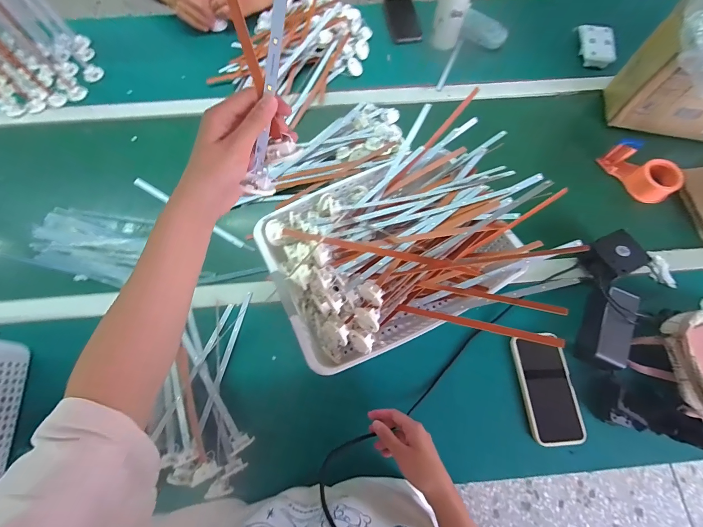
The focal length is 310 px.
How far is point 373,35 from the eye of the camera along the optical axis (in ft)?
2.51

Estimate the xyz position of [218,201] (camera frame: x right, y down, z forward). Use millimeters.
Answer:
(-122, -56, 286)

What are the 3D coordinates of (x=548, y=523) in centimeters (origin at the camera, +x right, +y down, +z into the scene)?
(66.4, 87.7, 106.1)

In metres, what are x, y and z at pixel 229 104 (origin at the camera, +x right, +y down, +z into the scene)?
(-0.104, -0.135, 0.267)

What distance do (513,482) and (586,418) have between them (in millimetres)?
845

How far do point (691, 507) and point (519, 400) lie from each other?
1240mm

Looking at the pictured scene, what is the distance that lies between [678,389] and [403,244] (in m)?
0.49

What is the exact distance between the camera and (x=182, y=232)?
0.28 m

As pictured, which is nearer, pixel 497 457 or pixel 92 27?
pixel 497 457

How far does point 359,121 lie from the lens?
0.66 m

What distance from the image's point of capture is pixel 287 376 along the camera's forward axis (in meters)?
0.52

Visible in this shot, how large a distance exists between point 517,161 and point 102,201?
1.02 meters

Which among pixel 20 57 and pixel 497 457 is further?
pixel 20 57

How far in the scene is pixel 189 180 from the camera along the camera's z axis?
10.63 inches

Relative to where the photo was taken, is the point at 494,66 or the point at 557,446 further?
the point at 494,66

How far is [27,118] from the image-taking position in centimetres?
68.3

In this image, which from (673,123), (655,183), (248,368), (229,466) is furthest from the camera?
(673,123)

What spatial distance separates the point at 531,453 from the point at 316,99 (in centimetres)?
78.8

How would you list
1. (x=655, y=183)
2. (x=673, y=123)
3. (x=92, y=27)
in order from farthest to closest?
(x=92, y=27), (x=673, y=123), (x=655, y=183)

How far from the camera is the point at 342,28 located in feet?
2.41

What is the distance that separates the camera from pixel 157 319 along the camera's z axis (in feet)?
0.97

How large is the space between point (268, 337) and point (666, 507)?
1.53 meters

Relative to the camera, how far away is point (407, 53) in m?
0.77
